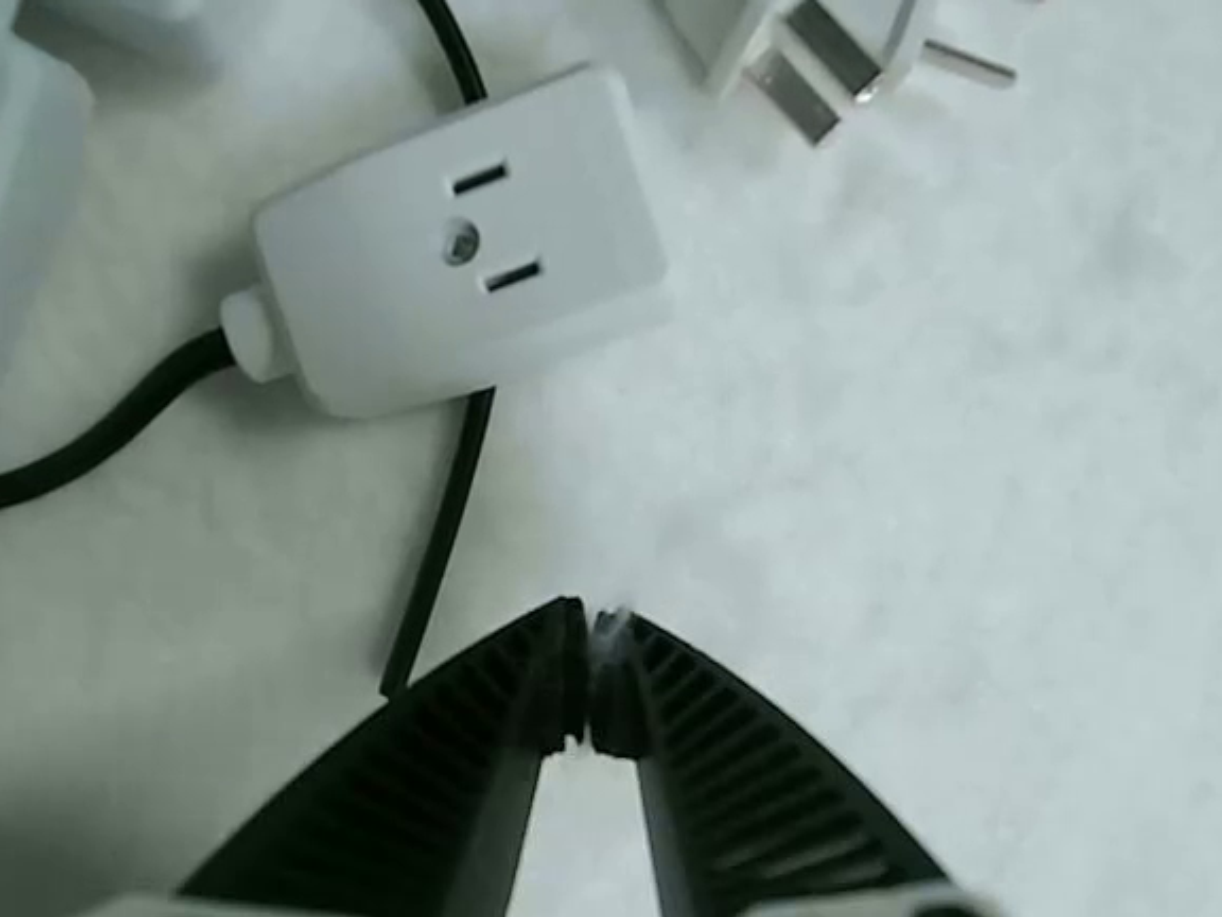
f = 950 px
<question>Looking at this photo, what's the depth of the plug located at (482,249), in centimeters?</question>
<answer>The plug located at (482,249) appears at a camera distance of 11 cm.</answer>
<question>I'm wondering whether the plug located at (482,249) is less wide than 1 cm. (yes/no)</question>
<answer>no</answer>
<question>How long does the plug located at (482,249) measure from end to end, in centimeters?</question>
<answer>The real-world length of the plug located at (482,249) comes to approximately 5 cm.</answer>
